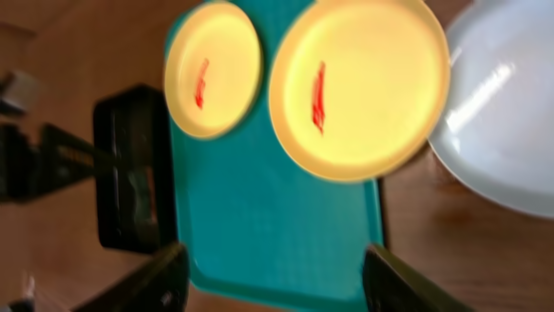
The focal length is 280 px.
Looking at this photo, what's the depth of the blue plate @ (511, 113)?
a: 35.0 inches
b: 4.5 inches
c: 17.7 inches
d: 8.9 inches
d
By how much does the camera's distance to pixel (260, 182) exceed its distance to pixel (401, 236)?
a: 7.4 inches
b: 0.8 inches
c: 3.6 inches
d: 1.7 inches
c
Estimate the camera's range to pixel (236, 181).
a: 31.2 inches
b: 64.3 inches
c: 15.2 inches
c
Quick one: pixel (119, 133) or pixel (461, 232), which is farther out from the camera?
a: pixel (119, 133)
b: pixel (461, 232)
a
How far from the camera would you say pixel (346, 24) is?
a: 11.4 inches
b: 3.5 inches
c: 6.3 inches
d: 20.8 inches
a
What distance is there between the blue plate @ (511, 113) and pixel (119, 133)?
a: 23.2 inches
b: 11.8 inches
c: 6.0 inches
a
